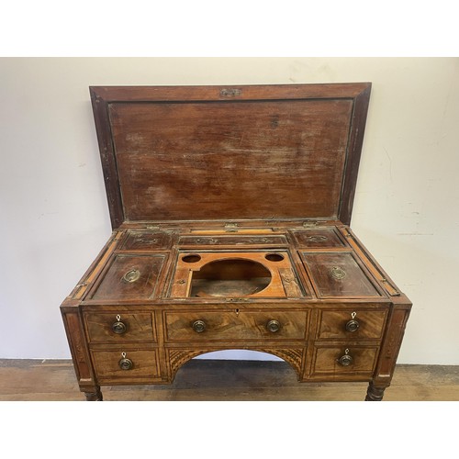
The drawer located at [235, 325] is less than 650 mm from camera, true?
Nope.

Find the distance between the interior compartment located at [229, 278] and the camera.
59.6 in.

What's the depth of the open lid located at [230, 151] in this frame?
Close to 58.9 in.

